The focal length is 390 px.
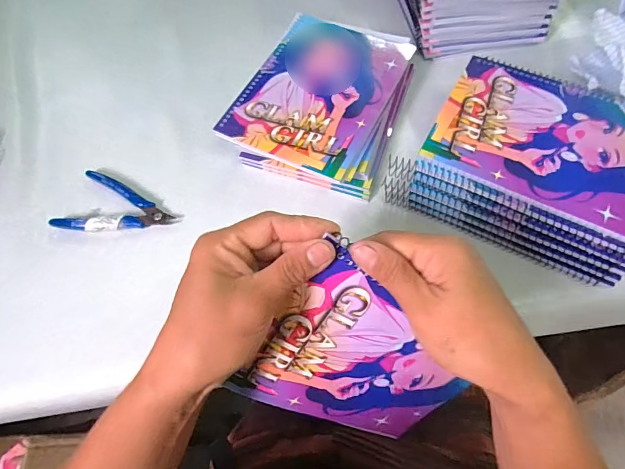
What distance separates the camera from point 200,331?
207 mm

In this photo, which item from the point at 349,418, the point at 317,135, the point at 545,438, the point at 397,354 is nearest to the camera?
the point at 545,438

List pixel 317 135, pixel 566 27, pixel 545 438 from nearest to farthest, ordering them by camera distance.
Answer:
pixel 545 438, pixel 317 135, pixel 566 27

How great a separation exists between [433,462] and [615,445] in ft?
3.25

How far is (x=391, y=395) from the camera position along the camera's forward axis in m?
0.32

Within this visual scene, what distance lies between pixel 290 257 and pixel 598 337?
0.86 metres

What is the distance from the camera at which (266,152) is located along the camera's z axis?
15.20 inches

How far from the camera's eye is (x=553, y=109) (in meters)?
0.36

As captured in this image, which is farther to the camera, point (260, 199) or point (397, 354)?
point (260, 199)

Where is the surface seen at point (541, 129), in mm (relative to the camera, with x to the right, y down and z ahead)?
(215, -98, 353)

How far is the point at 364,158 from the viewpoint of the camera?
38.3 centimetres

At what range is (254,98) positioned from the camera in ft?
1.36

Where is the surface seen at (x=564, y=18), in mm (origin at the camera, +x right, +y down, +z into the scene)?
(332, -286, 494)

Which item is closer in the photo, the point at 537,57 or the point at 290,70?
the point at 290,70

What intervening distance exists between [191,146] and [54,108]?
0.18 metres

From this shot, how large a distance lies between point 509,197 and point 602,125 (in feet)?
0.39

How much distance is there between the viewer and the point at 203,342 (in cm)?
20.6

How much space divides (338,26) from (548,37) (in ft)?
0.91

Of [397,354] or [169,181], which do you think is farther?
[169,181]

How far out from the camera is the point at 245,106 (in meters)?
0.41

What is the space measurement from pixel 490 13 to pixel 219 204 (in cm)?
38.3

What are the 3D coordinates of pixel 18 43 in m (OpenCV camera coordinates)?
(-0.399, -0.260, 0.535)

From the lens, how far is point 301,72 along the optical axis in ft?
1.40
